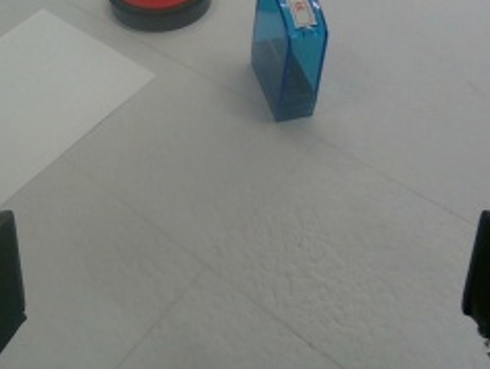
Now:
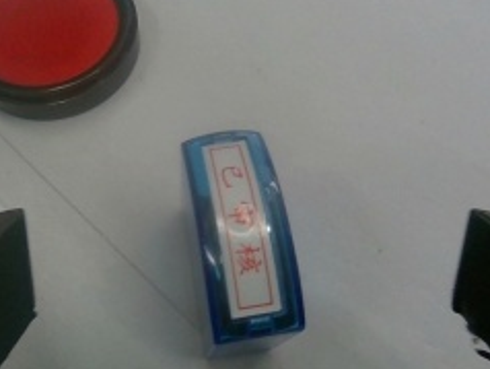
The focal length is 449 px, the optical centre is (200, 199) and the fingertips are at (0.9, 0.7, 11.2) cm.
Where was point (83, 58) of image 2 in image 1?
out of view
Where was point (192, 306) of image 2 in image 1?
[263, 101]
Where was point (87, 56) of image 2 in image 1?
out of view
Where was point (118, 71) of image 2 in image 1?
[202, 3]
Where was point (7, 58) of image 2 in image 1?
out of view
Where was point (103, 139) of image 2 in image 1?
[197, 38]
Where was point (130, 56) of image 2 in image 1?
out of view
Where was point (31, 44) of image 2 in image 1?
out of view
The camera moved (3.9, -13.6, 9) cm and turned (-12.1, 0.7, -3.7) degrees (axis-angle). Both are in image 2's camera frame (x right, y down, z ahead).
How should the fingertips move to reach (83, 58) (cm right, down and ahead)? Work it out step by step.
Same point in image 1: out of view, so can't triangulate
Depth ~ 16.2 cm
Right of the camera = (x - centre x) * depth / focal length = (83 - 200) * 16.2 / 449 = -4.2 cm
Down from the camera = (y - centre y) * depth / focal length = (58 - 199) * 16.2 / 449 = -5.1 cm
From the fingertips = (right, down, depth) - fingertips = (-4.2, -5.1, 16.2) - (0.9, 0.7, 11.2) = (-5.1, -5.8, 5.0) cm
Between the fingers? no
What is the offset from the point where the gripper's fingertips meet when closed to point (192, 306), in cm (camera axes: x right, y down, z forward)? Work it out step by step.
Same point in image 1: (263, 101)
Lens distortion: small
With the camera's turn undone = (263, 101) rotated by (12.1, -0.7, 3.7) degrees = (272, 0)
Disparity in y = 0 - 306 = -306 px
Pixels from centre = 0 - 199 = -199 px
Depth = (focal length * move down - pixels from centre * move ahead) / disparity = (449 * (-13.6) - (-199) * 9) / (-306) = (-6106.4 - (-1791)) / (-306) = -4315.4 / (-306) = 14.1 cm
Right of the camera = (x - centre x) * depth / focal length = (192 - 200) * 14.1 / 449 = -0.3 cm
Down from the camera = (y - centre y) * depth / focal length = (306 - 199) * 14.1 / 449 = 3.4 cm
From the fingertips = (right, down, depth) - fingertips = (-0.3, 3.4, 14.1) - (0.9, 0.7, 11.2) = (-1.2, 2.7, 2.9) cm
Between the fingers? no
